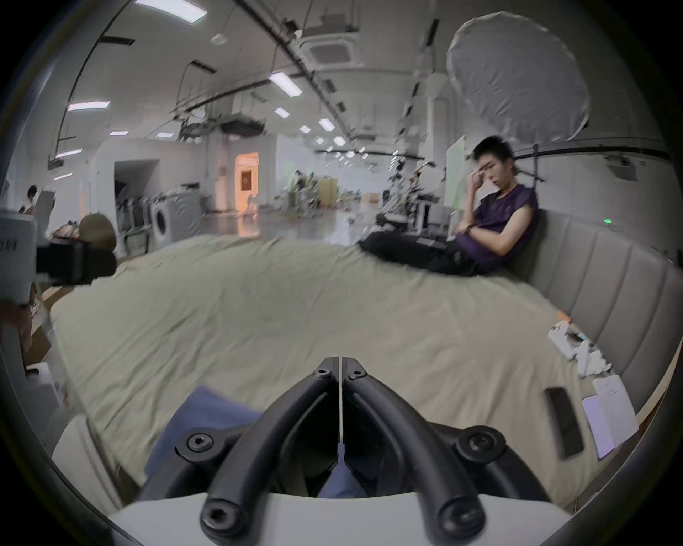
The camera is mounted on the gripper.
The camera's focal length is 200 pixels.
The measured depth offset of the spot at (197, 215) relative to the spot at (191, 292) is 182.4 centimetres.
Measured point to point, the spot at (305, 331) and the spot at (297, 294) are 16.1 centimetres apart.
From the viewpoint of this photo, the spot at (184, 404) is 19.1 centimetres away.
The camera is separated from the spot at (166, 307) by 39.8 centimetres.
